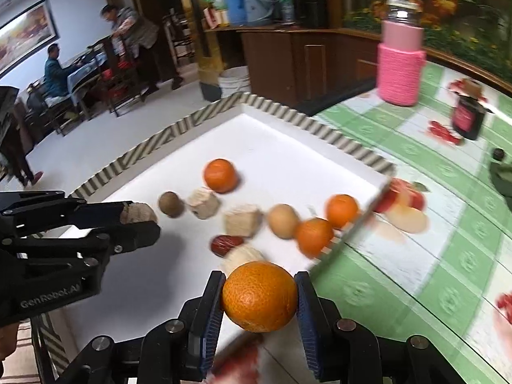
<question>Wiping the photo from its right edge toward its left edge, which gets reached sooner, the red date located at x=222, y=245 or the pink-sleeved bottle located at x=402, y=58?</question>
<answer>the pink-sleeved bottle</answer>
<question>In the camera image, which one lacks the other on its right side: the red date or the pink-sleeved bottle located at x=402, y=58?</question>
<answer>the pink-sleeved bottle</answer>
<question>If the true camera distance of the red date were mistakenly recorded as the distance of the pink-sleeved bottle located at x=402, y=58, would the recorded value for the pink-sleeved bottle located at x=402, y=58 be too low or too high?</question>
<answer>too low</answer>
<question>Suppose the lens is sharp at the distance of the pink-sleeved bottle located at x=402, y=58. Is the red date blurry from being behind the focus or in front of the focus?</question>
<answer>in front of the focus</answer>
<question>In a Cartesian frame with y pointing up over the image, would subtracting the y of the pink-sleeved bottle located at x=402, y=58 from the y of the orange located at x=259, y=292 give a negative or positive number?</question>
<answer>negative</answer>
